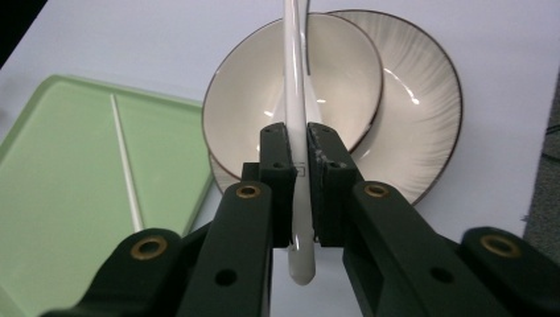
**Question:** Find the distance between the white bowl @ (x=245, y=106) and the camera.
(1) 21 cm
(2) 100 cm
(3) 217 cm
(4) 46 cm
**Answer:** 1

**Question:** Which one is farther, camera-wise: the dark-rimmed white plate @ (x=423, y=99) or the spot at (x=247, y=201)?
(1) the dark-rimmed white plate @ (x=423, y=99)
(2) the spot at (x=247, y=201)
**Answer:** 1

**Question:** How far does the green tray @ (x=53, y=218) lie from the point of view of this shot?
(1) 93 cm
(2) 19 cm
(3) 55 cm
(4) 33 cm
**Answer:** 4

